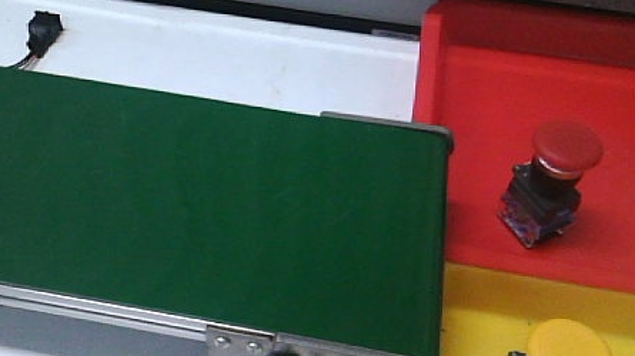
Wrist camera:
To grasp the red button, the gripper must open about 3.7 cm.
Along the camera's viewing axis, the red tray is 54.8 cm out.
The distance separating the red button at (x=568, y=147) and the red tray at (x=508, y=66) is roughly 17.6 cm.
